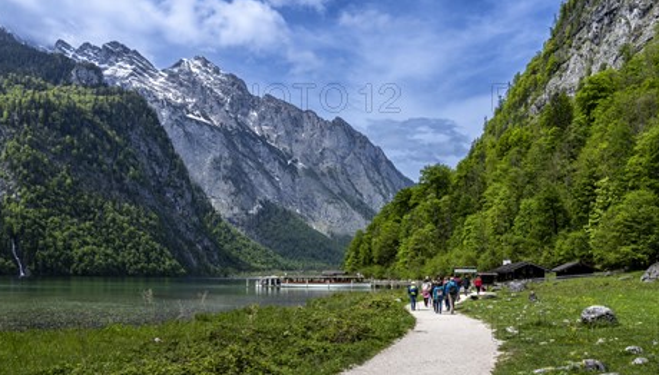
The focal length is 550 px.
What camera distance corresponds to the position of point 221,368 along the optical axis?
16.9m

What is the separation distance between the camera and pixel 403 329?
30.1 m

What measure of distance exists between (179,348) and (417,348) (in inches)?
402

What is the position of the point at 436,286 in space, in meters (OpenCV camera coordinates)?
(8.81, 8.23, 45.02)

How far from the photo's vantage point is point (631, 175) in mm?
73367

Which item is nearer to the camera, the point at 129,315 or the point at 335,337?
the point at 335,337

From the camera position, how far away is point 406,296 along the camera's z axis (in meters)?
61.4

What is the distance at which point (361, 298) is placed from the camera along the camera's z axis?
5361cm

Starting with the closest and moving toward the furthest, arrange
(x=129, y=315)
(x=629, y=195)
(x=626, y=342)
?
(x=626, y=342) < (x=129, y=315) < (x=629, y=195)

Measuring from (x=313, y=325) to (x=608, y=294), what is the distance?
2784 centimetres

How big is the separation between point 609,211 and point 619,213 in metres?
6.51

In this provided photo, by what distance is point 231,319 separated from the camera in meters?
38.4

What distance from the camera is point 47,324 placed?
4805 centimetres

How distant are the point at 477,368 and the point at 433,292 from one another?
2618cm

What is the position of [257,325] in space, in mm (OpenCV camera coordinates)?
(-3776, 7244, 28732)

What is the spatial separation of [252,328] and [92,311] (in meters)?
42.0

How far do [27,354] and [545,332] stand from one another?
2379 cm

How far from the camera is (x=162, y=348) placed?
76.4 ft

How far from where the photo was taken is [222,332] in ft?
83.6

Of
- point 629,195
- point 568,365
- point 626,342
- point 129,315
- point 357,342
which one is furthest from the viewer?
point 629,195

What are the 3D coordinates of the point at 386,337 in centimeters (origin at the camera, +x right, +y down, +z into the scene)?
(277, 733, 2668)

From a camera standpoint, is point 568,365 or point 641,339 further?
point 641,339

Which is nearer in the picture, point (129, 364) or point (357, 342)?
point (129, 364)
